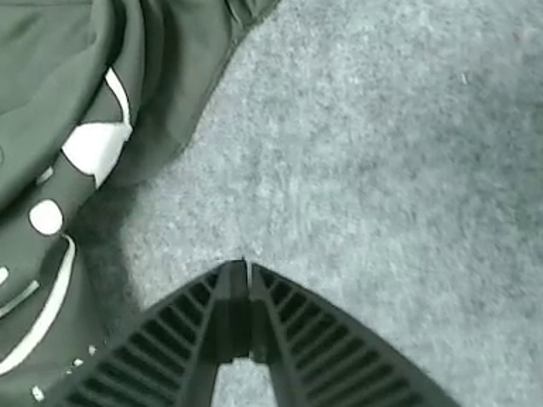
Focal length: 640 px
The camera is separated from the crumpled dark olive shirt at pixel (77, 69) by 8.6 inches.
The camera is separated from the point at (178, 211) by 10.0 inches.
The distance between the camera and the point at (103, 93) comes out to 8.6 inches.
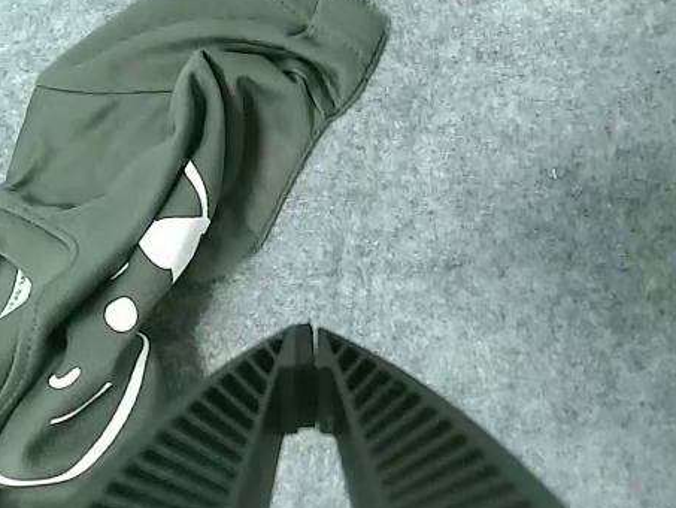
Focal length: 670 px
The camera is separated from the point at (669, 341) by 9.0 inches.
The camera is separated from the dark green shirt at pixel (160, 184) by 8.7 inches.
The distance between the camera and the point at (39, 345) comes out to 8.1 inches.
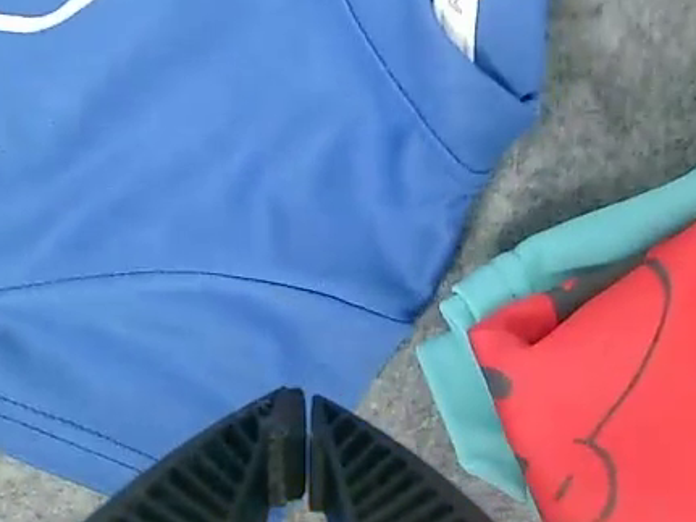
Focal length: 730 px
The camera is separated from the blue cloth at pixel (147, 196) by 8.0 inches.
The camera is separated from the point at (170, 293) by 8.3 inches.
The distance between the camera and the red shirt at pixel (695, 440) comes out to 7.4 inches.
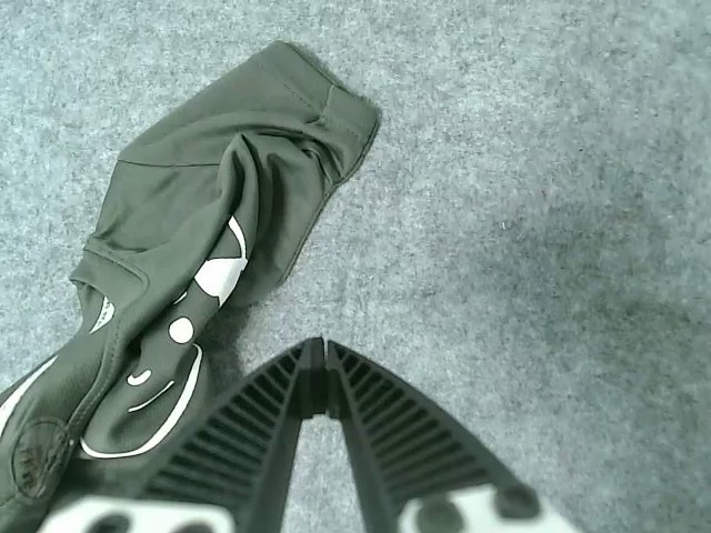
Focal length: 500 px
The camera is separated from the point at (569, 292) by 9.2 inches.
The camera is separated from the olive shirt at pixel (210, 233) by 8.7 inches.
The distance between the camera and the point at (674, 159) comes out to 9.2 inches.
